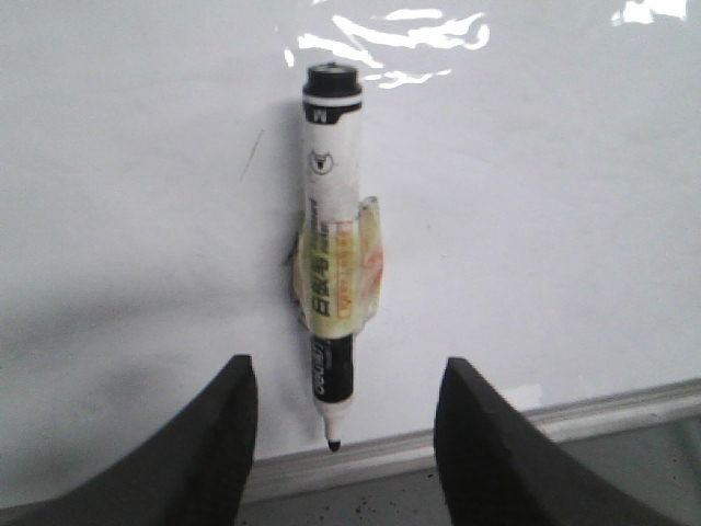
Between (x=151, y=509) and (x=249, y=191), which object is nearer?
(x=151, y=509)

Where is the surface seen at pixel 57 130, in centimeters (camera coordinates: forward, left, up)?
(15.4, 8.3, 3.1)

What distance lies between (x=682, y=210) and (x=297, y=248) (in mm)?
142

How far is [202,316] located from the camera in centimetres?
18.6

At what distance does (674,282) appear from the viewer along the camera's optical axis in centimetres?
21.4

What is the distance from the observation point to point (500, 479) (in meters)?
0.081

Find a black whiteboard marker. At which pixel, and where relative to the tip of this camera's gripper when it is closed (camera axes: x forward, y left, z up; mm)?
[331,274], offset (43, 5, 23)

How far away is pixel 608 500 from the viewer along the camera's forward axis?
0.225 ft

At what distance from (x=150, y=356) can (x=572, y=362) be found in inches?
6.49

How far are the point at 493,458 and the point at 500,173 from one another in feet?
0.380

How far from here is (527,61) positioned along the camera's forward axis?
16.6 centimetres

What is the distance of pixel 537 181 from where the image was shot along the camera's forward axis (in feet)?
0.607

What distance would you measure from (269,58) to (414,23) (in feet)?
0.139

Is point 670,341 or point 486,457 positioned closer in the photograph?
point 486,457

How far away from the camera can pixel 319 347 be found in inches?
6.86

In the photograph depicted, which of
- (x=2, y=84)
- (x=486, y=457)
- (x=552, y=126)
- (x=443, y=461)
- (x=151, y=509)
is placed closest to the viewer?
(x=151, y=509)

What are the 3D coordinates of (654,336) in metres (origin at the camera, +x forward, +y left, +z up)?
(0.225, -0.125, -0.040)

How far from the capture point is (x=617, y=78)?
0.174 m
